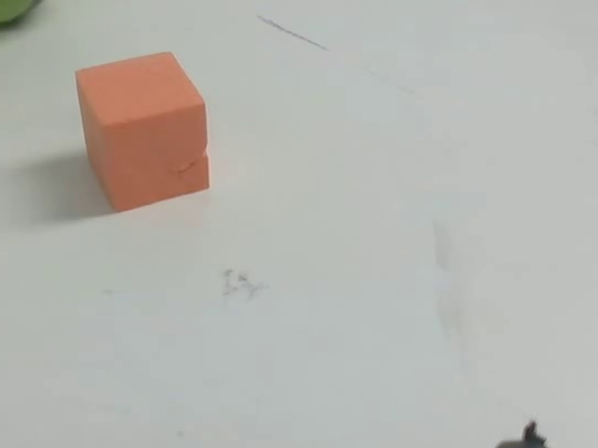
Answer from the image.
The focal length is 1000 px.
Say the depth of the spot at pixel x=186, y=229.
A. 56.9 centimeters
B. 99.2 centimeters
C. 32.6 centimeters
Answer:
C
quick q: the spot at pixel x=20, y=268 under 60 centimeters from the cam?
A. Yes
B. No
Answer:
A
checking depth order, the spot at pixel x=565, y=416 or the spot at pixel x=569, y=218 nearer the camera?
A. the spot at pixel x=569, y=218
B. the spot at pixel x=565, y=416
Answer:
B
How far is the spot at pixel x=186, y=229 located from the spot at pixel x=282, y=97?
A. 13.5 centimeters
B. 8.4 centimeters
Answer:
B
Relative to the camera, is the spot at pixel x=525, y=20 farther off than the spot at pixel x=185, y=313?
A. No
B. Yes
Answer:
B
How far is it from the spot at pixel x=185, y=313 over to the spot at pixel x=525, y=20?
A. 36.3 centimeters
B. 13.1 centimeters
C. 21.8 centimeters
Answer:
C
